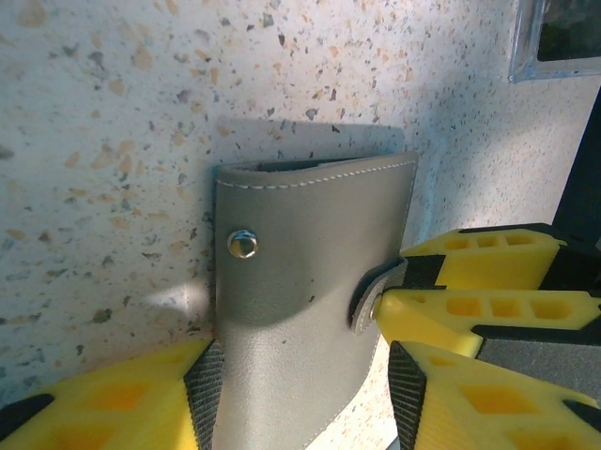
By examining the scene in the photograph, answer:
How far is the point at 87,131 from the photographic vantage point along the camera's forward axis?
0.207 ft

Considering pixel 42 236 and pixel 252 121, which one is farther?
pixel 252 121

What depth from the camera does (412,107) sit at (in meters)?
0.137

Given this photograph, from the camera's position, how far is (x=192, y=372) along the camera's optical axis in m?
0.073

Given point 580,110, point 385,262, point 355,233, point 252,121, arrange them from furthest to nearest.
point 580,110, point 385,262, point 355,233, point 252,121

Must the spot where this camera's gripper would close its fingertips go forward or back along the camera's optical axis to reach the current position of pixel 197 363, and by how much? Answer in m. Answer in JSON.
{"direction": "back", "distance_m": 0.018}

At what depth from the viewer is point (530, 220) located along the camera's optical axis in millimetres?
369

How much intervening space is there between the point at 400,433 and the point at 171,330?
0.196 feet

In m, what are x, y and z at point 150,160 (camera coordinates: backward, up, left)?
(-0.073, 0.013, 0.030)

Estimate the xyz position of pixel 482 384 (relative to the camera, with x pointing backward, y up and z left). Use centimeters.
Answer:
(-6.8, -3.0, -3.4)

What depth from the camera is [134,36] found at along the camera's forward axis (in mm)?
64

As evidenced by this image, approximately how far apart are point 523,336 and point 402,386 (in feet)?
0.130

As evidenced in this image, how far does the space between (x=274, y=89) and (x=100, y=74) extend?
0.130ft

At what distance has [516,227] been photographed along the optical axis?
0.155 m

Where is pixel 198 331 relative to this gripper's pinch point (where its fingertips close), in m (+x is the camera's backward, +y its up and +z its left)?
(-0.003, 0.006, 0.028)

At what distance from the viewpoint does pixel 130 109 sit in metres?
0.067

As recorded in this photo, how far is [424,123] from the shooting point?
14.8 cm

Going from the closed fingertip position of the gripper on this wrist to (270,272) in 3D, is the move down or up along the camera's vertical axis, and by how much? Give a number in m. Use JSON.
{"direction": "up", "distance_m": 0.023}

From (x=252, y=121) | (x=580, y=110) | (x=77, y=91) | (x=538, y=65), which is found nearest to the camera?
(x=77, y=91)

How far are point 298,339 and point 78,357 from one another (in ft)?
0.177

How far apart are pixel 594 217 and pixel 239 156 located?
59.4cm

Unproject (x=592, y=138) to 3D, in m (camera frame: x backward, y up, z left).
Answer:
(-0.489, 0.117, -0.395)

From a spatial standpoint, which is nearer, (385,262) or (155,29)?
(155,29)

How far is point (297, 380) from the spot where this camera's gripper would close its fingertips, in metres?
0.023

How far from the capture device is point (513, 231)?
15.2cm

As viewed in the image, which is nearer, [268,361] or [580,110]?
[268,361]

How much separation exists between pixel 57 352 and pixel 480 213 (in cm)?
23.9
